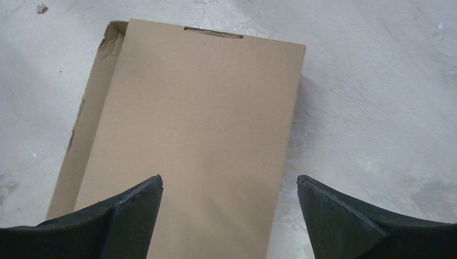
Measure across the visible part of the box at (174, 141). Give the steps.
Actual size ≈ 20.6 cm
Edge pixels: (75, 124), (284, 161)
Size in the image = √((284 - 75)² + (161 - 124)²) = 212 px
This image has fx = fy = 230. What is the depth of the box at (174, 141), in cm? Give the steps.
Depth = focal length · actual size / size in the image = 230 · 20.6 / 212 = 22.3 cm
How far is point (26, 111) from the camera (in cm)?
30.6
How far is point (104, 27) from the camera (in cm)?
31.3
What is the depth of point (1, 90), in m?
0.314
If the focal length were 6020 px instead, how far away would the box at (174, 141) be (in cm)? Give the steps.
Depth = focal length · actual size / size in the image = 6020 · 20.6 / 212 = 585.0 cm
